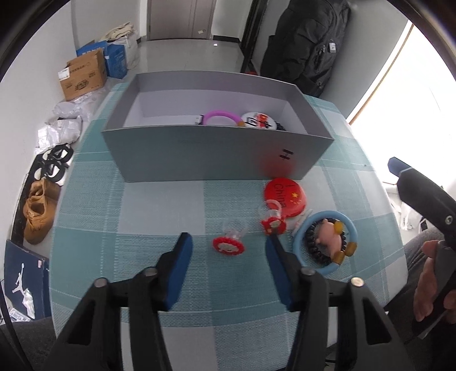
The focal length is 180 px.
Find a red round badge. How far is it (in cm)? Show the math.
Position in the image: (285, 191)
Opposite edges: (269, 181), (302, 210)
Apparent size = sqrt((302 - 269)^2 + (210 - 181)^2) = 44 px
Physical size: about 4.1 cm
Distance = focal length * physical size / apparent size = 180 * 4.1 / 44 = 16.8 cm
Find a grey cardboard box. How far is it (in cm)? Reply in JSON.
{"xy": [154, 139], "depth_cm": 10.4}
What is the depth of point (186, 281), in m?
0.11
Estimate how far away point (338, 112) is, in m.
0.28
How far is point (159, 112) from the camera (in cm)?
17.9
